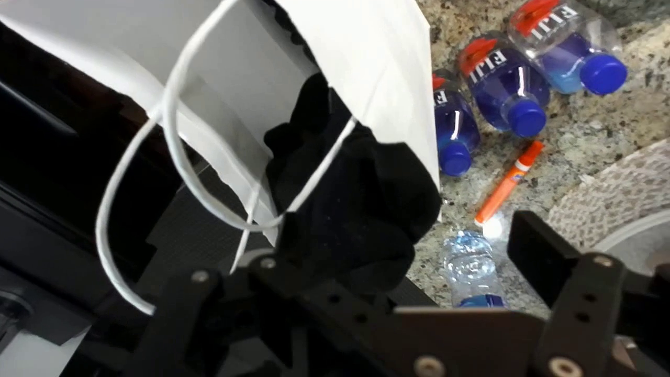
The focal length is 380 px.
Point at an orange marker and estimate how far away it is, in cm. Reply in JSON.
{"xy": [520, 169], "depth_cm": 44.0}
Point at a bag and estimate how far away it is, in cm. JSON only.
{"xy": [119, 38], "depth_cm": 20.7}
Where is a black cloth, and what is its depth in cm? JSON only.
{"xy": [354, 229], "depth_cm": 20.0}
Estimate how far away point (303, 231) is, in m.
0.142
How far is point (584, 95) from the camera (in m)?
0.396
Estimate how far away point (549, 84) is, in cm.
38.4
